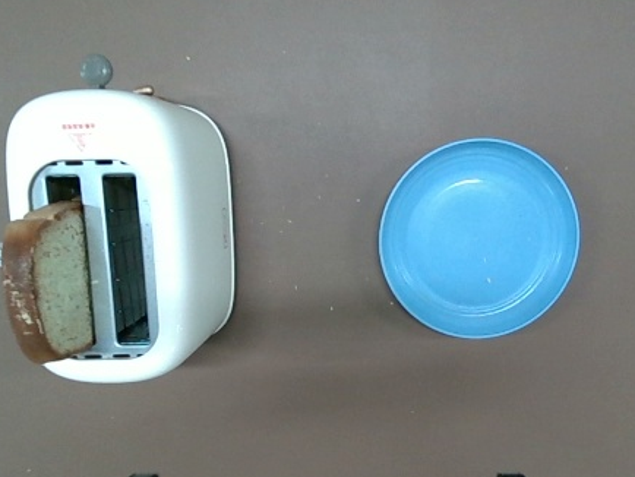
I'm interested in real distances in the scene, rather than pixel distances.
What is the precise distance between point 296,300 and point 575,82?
13.99 inches

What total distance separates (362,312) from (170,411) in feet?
0.769

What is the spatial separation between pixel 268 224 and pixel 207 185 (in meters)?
0.105

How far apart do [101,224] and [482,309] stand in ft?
1.194

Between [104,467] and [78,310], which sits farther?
[104,467]

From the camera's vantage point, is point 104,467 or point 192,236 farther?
point 104,467

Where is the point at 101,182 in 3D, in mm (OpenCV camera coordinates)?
(-157, -40, 431)

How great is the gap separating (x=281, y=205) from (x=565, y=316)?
31.7cm

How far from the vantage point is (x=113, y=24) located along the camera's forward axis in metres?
0.577

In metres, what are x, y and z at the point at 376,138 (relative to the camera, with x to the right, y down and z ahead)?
(0.060, -0.099, 0.569)

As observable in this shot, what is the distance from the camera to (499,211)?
55.8 cm

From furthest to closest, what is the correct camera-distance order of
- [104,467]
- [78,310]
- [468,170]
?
[104,467] > [468,170] > [78,310]

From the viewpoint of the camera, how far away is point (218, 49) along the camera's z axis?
0.571 meters

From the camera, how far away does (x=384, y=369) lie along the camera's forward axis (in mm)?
592

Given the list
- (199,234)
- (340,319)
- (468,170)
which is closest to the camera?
(199,234)

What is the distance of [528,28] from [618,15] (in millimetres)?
88

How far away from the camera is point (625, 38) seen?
0.539m

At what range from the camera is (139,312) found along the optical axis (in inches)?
19.17

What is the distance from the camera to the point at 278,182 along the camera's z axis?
58.0cm

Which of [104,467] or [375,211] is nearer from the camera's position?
[375,211]

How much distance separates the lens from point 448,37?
1.813 ft

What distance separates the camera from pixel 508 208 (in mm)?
557

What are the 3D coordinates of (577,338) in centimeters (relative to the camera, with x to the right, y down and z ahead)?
(27.5, 10.6, 57.3)
